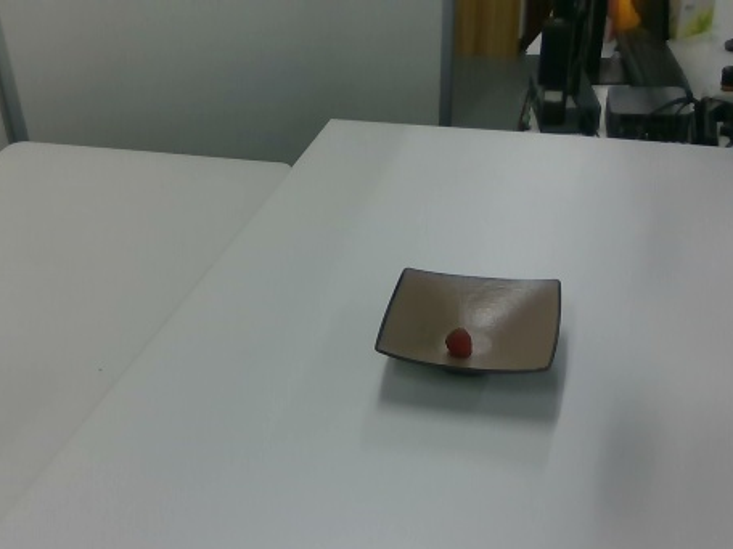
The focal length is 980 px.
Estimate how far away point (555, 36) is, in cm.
90.6
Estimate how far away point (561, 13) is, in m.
0.92
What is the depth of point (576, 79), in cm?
102.8
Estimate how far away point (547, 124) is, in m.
0.97
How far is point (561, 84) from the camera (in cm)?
92.2
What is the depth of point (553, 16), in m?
0.93
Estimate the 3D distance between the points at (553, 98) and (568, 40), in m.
0.07
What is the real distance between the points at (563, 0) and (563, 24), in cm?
3.0
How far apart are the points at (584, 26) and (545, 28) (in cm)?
5.5
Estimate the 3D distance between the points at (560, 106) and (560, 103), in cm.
0.3
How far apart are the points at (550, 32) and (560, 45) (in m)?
0.01
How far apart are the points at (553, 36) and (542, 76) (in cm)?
3.7
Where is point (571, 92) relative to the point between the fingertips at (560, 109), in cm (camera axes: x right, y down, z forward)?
2.0, -2.7, 2.8
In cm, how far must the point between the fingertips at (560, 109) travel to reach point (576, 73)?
5.0
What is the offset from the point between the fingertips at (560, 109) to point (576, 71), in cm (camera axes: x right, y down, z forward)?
2.1, -4.4, 1.5
